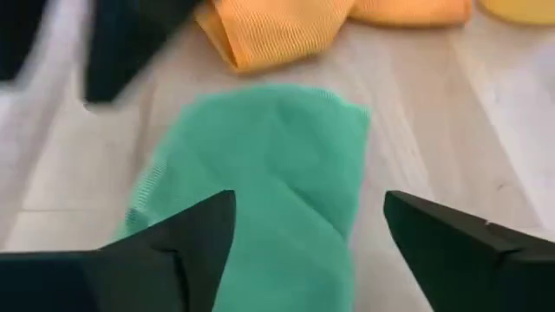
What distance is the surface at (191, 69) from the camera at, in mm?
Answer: 202 millimeters
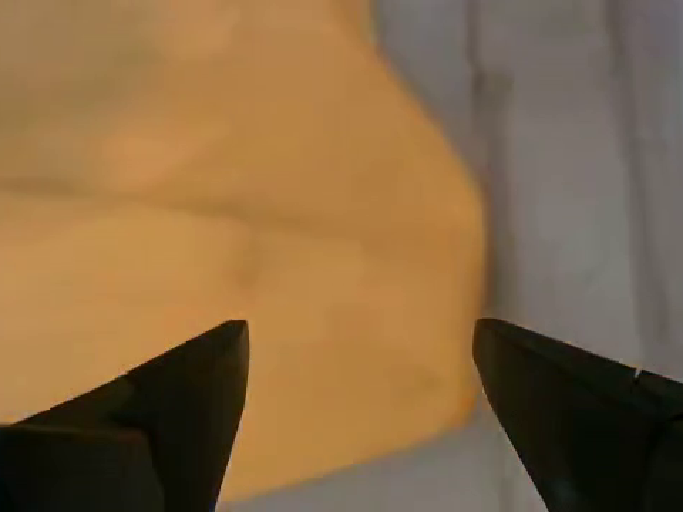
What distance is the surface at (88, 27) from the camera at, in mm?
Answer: 220 millimeters
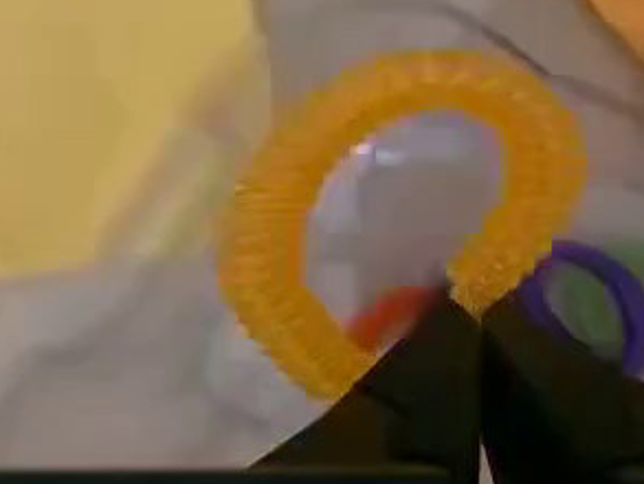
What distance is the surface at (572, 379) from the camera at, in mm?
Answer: 73 millimeters
